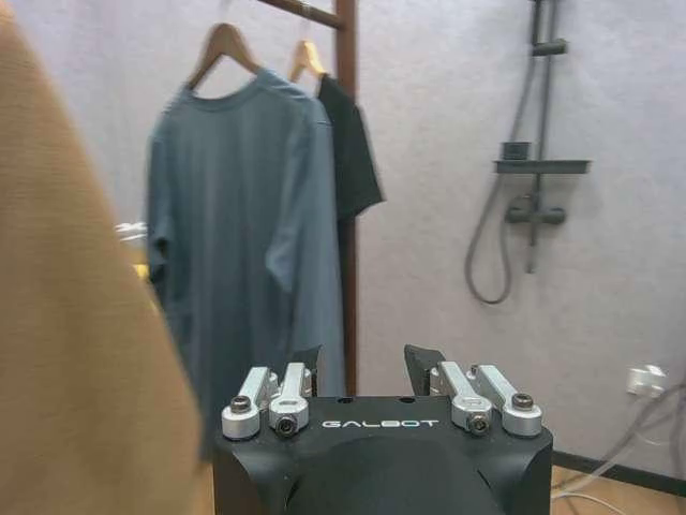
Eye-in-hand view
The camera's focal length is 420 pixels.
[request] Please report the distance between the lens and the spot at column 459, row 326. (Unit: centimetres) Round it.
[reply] Approximately 165 centimetres.
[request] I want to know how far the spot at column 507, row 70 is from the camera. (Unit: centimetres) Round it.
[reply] Approximately 142 centimetres.
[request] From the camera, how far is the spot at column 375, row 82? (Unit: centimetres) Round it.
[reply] Approximately 160 centimetres.
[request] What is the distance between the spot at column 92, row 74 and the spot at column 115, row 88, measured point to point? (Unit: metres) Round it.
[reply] Approximately 0.11 metres.
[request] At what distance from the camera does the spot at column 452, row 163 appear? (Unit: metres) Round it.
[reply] Approximately 1.54 metres.
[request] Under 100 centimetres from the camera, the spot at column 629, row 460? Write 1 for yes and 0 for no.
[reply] 0
